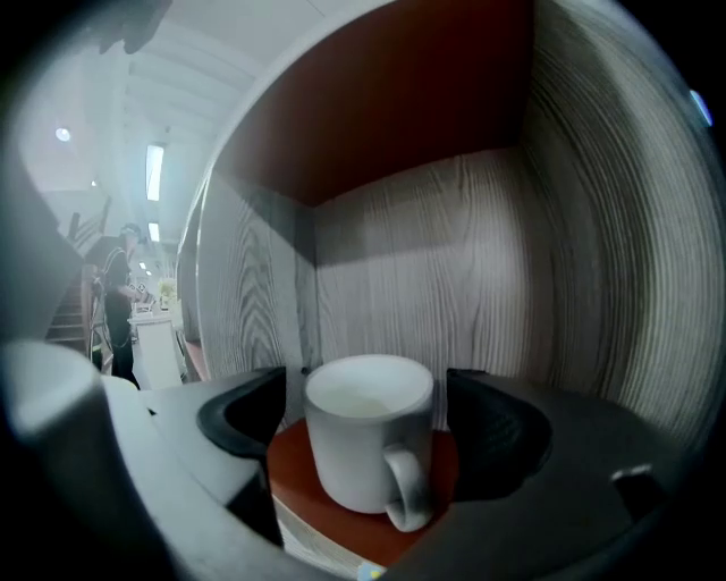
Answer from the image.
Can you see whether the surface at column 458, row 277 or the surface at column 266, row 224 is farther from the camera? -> the surface at column 266, row 224
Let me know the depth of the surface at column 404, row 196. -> 6.2 inches
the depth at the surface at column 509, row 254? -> 4.5 inches
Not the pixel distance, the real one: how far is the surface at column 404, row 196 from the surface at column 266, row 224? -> 5.7 inches
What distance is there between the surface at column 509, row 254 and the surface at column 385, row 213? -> 4.8 inches
